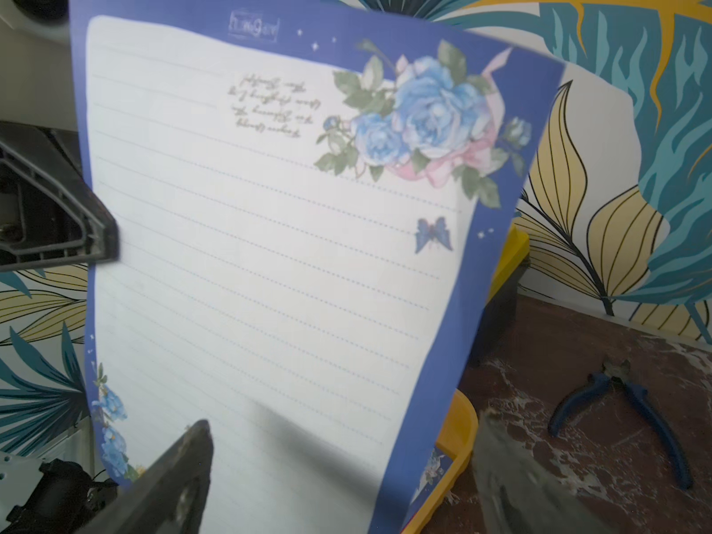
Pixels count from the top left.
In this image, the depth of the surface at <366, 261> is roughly 4 in.
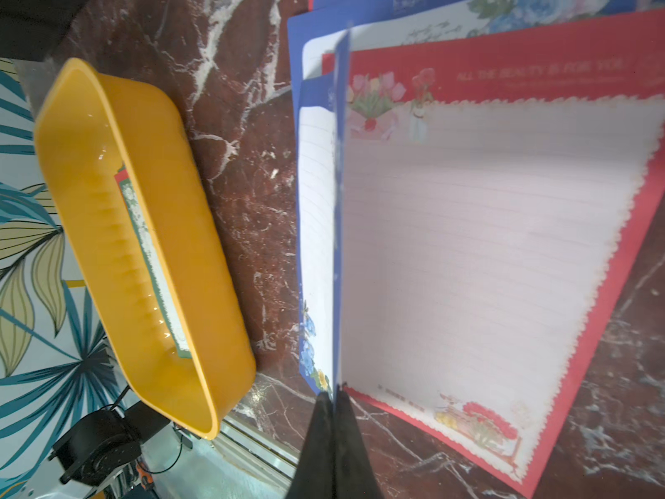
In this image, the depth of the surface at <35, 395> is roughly 24 in.
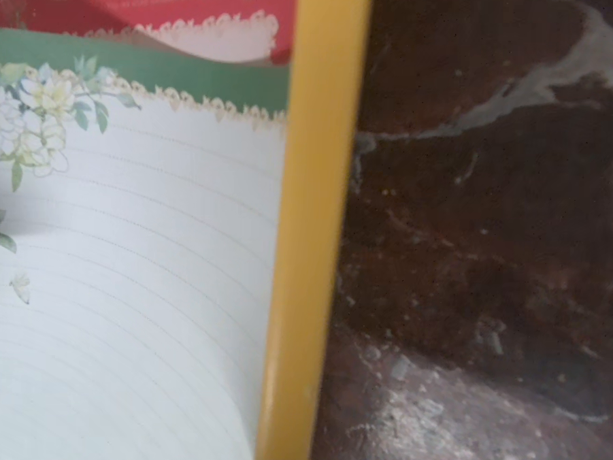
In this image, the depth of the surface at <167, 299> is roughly 6 in.
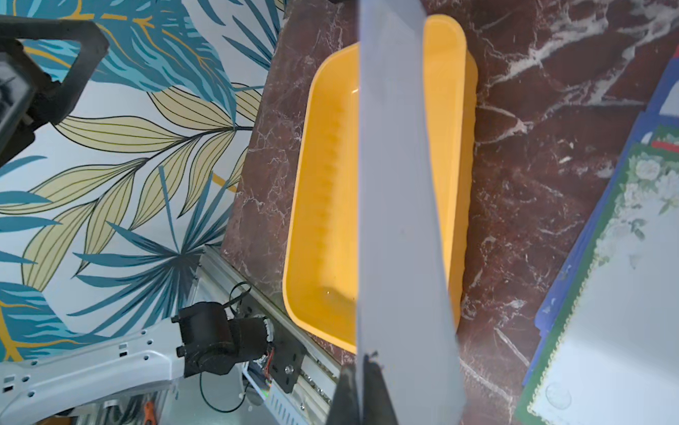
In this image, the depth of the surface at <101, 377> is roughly 18 in.
